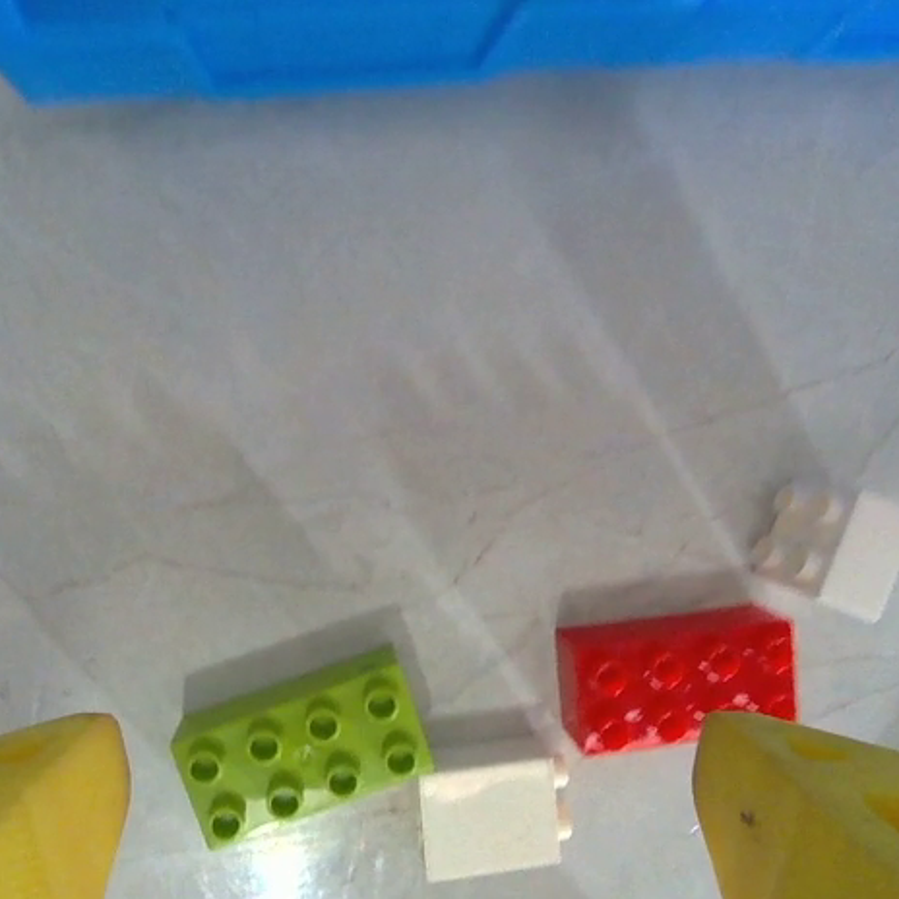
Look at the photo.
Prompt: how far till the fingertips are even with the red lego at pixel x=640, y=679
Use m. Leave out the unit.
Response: 0.09

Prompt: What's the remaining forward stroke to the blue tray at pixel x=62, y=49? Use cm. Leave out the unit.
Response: 11

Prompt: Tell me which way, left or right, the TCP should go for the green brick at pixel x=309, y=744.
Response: left

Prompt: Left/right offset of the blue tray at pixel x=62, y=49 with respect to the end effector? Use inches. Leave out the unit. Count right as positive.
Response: -3

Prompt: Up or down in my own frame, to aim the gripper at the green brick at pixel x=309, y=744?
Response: down

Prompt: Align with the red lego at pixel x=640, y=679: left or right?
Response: right

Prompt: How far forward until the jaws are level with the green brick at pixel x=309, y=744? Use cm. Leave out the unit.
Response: 8

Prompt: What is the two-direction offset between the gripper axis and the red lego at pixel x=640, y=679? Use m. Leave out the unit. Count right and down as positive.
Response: 0.06, 0.07

